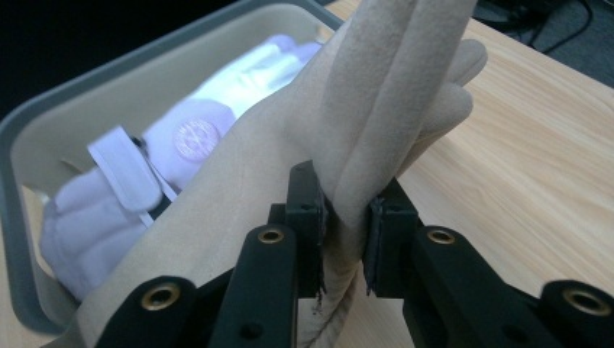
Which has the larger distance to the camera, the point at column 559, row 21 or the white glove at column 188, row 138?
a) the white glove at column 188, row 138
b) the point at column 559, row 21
b)
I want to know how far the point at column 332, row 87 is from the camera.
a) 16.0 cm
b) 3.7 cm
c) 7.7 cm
c)
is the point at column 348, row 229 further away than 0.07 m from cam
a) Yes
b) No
a)
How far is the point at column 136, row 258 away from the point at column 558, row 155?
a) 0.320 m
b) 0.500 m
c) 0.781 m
a)
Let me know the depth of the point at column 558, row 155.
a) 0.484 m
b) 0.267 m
b)
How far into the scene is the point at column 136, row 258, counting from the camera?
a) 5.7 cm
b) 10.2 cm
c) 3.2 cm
b)
